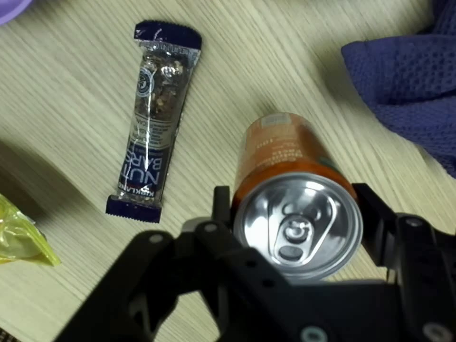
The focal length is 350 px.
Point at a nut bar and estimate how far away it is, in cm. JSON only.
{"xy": [155, 124], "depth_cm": 25.2}
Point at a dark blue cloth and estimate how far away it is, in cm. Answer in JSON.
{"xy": [438, 90], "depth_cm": 20.8}
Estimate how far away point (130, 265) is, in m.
0.100
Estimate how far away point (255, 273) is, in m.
0.087
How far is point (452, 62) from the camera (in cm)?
20.2
